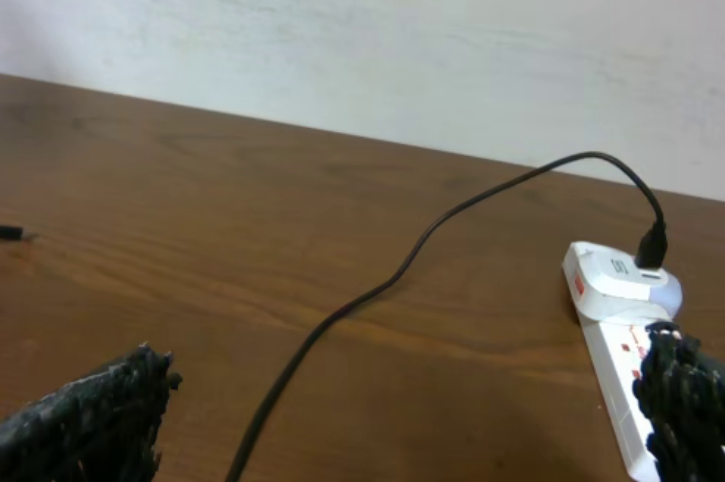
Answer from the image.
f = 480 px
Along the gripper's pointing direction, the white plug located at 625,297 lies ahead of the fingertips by 7.6 in.
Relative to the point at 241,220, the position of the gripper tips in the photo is lower.
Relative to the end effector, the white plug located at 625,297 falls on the right.
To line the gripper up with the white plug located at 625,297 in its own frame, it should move 6.1 in right and 4.3 in down.
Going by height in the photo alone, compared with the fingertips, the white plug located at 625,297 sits higher.
